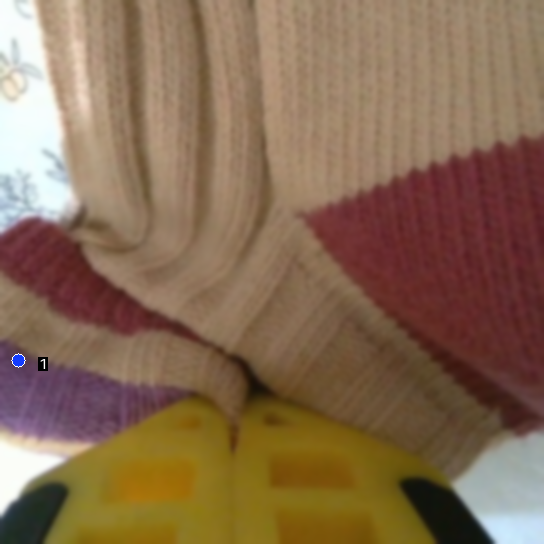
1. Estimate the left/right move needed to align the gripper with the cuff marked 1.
left by 3.7cm
